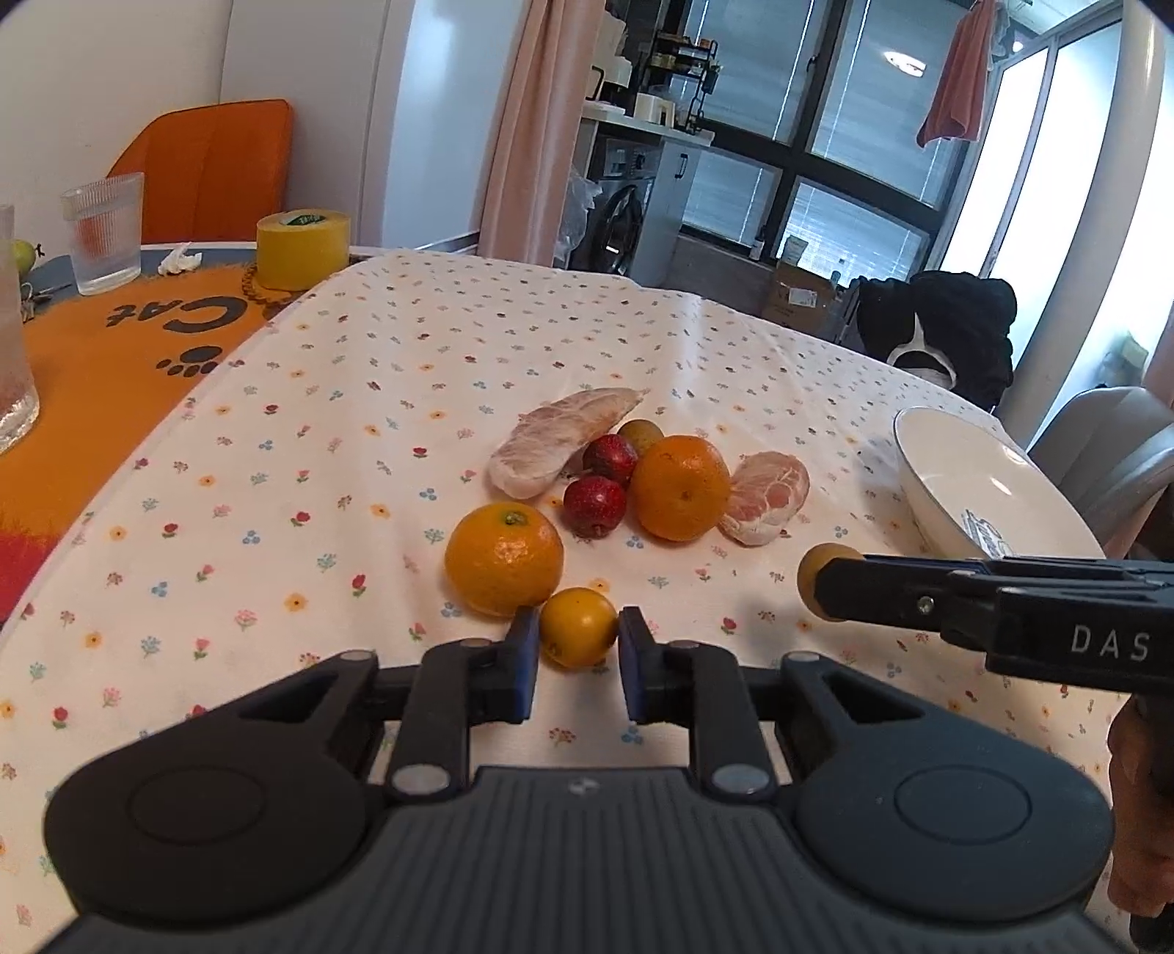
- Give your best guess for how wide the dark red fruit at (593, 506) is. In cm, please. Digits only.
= 2.5
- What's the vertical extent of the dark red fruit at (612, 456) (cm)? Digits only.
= 2.4
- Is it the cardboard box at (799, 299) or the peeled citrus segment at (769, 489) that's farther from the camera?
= cardboard box
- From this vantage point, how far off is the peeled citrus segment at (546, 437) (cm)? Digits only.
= 23.1
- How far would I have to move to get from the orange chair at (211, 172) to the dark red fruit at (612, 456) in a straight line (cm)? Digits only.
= 100.4
